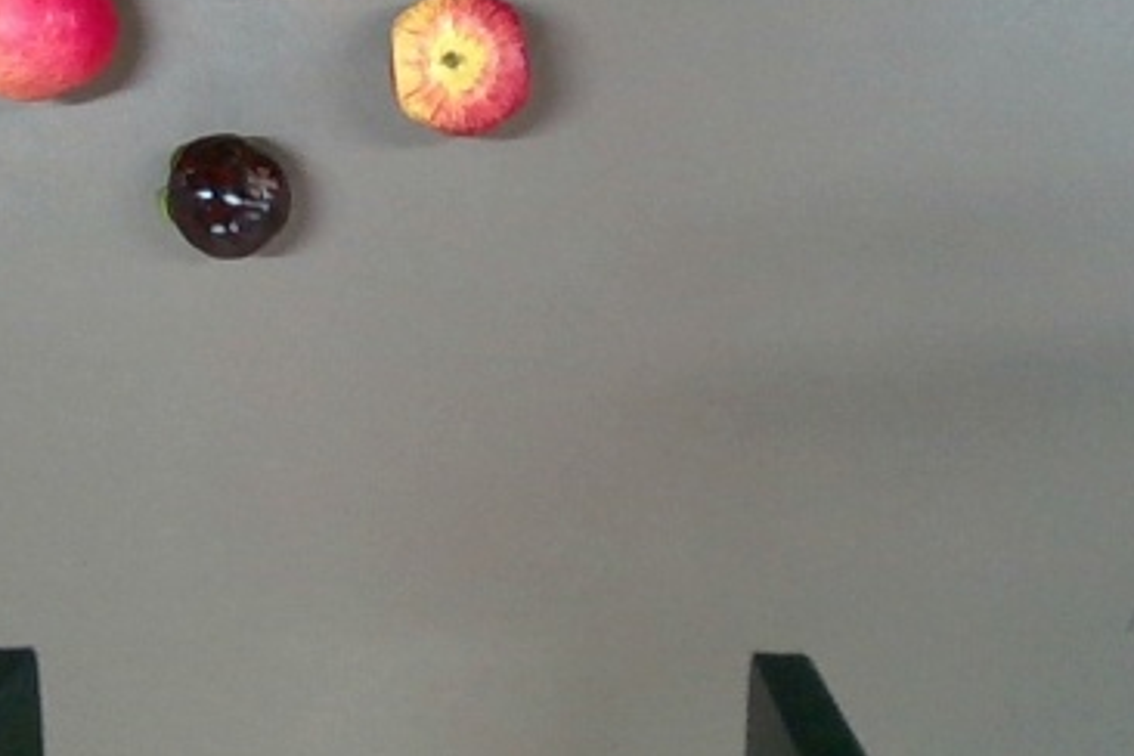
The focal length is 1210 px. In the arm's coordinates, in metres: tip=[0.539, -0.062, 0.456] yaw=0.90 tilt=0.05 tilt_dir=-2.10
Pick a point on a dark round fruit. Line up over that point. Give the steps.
Dark round fruit: at (227, 199)
Going straight down, the gripper lands at: (492, 296)
Error right in the picture ≈ -0.124 m
Error up in the picture ≈ 0.053 m
Picture right, in the arm's axes = (cos(yaw), sin(yaw)) = (cos(0.90), sin(0.90)) = (0.622, 0.783)
Picture up, in the arm's axes = (-sin(yaw), cos(yaw)) = (-0.783, 0.622)
Move = error right × picture right + error up × picture up = -0.124 × (0.622, 0.783) + 0.053 × (-0.783, 0.622) = (-0.119, -0.064) m
New position = tip + move = (0.539, -0.062) + (-0.119, -0.064) = (0.420, -0.126) m
Distance to move = √((-0.119)² + (-0.064)²) = 0.135 m
Already lined up (within 0.02 m)? 0.135 ≥ 0.02, so no
